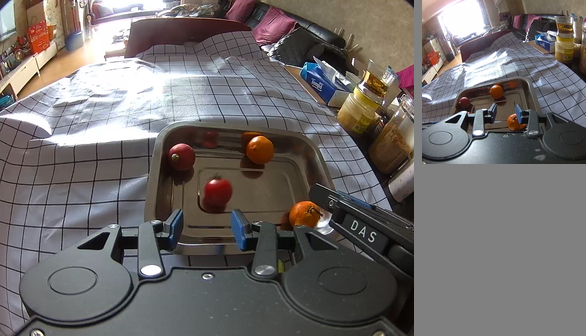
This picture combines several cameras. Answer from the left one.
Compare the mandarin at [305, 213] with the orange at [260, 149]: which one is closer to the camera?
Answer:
Should be the mandarin.
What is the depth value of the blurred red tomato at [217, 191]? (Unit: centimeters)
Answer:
It's 21.5 centimeters away.
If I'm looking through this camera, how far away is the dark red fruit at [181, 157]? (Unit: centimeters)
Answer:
23.6 centimeters.
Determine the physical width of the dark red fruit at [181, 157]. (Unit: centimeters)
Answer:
Somewhere near 3.4 centimeters.
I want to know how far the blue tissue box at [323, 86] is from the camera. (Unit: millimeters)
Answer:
Approximately 428 millimeters.
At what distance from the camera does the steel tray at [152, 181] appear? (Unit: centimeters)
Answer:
20.9 centimeters or so.
